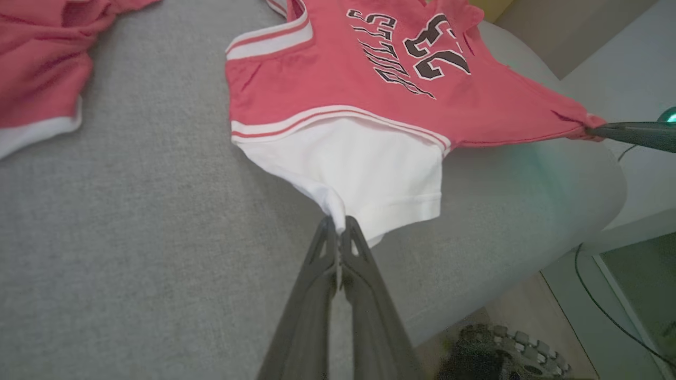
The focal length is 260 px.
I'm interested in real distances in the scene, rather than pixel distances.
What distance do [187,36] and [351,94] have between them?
0.141 m

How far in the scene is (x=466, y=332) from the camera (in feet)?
1.714

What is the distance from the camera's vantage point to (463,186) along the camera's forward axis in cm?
26.1

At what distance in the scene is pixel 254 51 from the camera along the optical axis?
19.1cm

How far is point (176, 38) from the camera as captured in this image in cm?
19.5

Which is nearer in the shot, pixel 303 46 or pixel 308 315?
pixel 308 315

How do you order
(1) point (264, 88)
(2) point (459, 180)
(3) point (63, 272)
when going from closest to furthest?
(3) point (63, 272), (1) point (264, 88), (2) point (459, 180)

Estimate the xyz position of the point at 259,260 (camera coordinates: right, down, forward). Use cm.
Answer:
(-4.9, 3.7, 16.1)

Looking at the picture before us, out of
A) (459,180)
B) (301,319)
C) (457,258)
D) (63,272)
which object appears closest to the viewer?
(301,319)

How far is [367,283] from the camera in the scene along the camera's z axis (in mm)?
73

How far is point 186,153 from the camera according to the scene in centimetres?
16.4

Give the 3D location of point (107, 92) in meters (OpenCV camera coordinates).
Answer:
(-0.147, -0.070, 0.158)

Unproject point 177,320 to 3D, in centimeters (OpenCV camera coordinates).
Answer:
(-8.6, 6.4, 13.5)

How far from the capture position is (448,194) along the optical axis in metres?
0.248

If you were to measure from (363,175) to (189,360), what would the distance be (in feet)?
0.446

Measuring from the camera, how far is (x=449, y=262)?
0.748ft

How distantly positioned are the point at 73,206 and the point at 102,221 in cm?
1.7

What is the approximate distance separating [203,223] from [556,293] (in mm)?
1003

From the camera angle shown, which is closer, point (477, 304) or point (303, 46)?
point (303, 46)

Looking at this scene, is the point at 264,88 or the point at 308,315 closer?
the point at 308,315

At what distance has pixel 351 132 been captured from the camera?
166 millimetres

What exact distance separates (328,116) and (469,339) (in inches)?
21.41

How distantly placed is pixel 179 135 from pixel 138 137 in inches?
0.90
